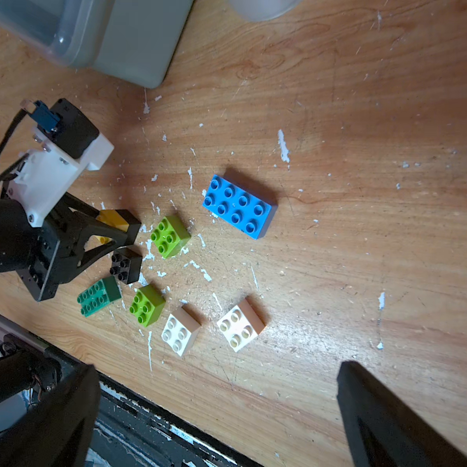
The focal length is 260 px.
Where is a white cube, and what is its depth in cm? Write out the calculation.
Pixel: (239, 325)
Opposite edges: (225, 337), (255, 314)
Size in pixels = √((255 - 225)² + (337 - 314)²) = 38 px
Actual size ≈ 3.6 cm
Depth = focal length × actual size / size in pixels = 260 × 3.6 / 38 = 24.6 cm
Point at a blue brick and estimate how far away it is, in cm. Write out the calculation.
Pixel: (237, 206)
Opposite edges: (207, 191), (269, 224)
Size in pixels = √((269 - 207)² + (224 - 191)²) = 70 px
Actual size ≈ 6.6 cm
Depth = focal length × actual size / size in pixels = 260 × 6.6 / 70 = 24.5 cm
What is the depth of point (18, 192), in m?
0.226
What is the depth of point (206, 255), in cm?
28.2
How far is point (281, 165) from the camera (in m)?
0.233
